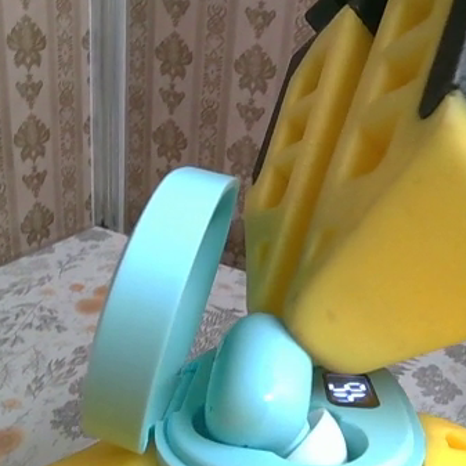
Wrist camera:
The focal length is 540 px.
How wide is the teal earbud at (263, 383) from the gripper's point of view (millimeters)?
14 millimeters.
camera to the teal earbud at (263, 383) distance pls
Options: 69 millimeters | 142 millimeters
69 millimeters
